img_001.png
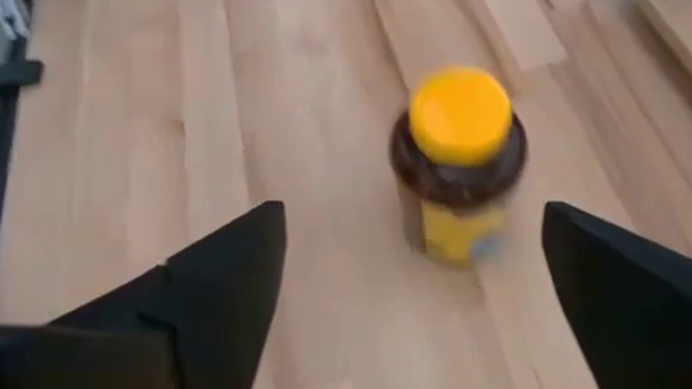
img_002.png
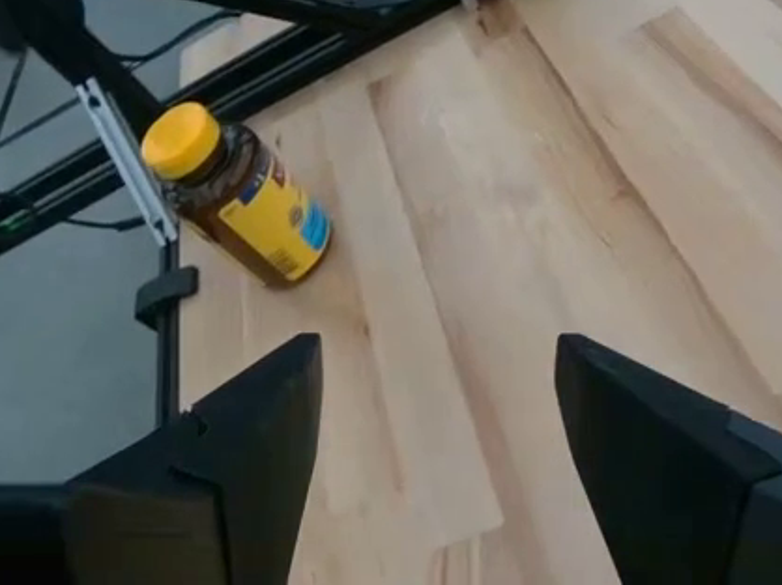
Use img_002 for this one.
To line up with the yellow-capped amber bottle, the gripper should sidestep left.
